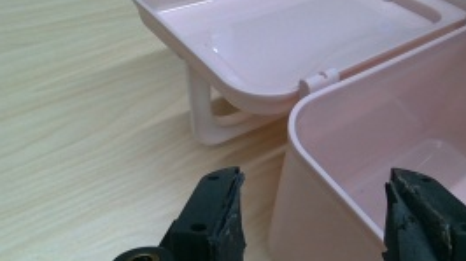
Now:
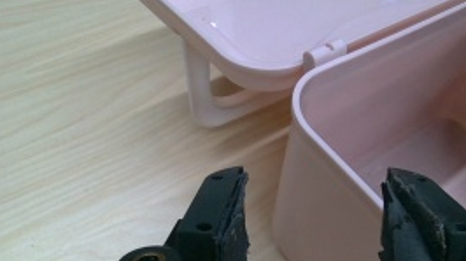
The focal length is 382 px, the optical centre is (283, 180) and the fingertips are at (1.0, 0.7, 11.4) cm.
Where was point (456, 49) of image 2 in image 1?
[443, 75]
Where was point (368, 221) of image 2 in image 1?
[359, 236]
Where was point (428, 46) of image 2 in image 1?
[416, 73]
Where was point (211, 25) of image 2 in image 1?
[212, 50]
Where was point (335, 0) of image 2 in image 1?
[329, 28]
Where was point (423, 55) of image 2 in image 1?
[411, 81]
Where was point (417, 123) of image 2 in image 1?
[407, 143]
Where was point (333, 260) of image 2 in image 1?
out of view
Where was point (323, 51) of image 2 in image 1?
[317, 79]
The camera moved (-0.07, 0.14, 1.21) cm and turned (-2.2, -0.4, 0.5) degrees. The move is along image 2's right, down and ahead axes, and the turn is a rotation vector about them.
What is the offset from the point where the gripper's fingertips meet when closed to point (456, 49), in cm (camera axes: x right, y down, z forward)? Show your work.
In image 1: (443, 75)
Lens distortion: small
Without the rotation = (443, 75) rotated by (2.2, 0.4, -0.5) degrees = (447, 57)
Shift in x = 447 − 456 = -9 px, too small to triangulate
Estimated depth ≈ 25.0 cm
Right of the camera = (x − centre x) × depth ÷ focal length = (456 − 283) × 25.0 ÷ 382 = 11.3 cm
Down from the camera = (y − centre y) × depth ÷ focal length = (49 − 180) × 25.0 ÷ 382 = -8.6 cm
From the fingertips = (right, down, depth) − fingertips = (11.3, -8.6, 25.0) − (1.0, 0.7, 11.4) = (10.3, -9.3, 13.6) cm
Between the fingers? no
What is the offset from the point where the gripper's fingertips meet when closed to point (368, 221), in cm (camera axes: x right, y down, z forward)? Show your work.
In image 1: (359, 236)
Lens distortion: small
Without the rotation = (359, 236) rotated by (2.2, 0.4, -0.5) degrees = (362, 220)
Shift in x = 362 − 368 = -6 px, too small to triangulate
Estimated depth ≈ 14.3 cm
Right of the camera = (x − centre x) × depth ÷ focal length = (368 − 283) × 14.3 ÷ 382 = 3.2 cm
Down from the camera = (y − centre y) × depth ÷ focal length = (221 − 180) × 14.3 ÷ 382 = 1.5 cm
From the fingertips = (right, down, depth) − fingertips = (3.2, 1.5, 14.3) − (1.0, 0.7, 11.4) = (2.2, 0.8, 2.9) cm
Between the fingers? no
